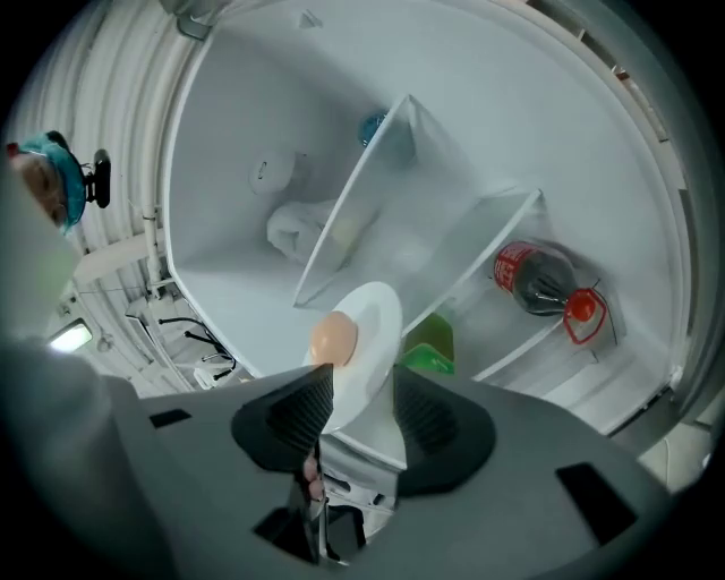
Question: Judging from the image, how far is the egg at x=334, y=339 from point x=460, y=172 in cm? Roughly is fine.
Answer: Approximately 40 centimeters

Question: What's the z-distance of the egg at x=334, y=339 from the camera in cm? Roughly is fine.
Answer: Approximately 13 centimeters

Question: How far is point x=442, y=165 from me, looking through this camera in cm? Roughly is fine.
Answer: Approximately 32 centimeters

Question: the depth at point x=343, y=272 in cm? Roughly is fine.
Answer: Approximately 55 centimeters

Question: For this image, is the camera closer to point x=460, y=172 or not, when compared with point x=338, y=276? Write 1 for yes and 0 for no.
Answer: 1

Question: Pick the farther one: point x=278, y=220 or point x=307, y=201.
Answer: Point x=307, y=201

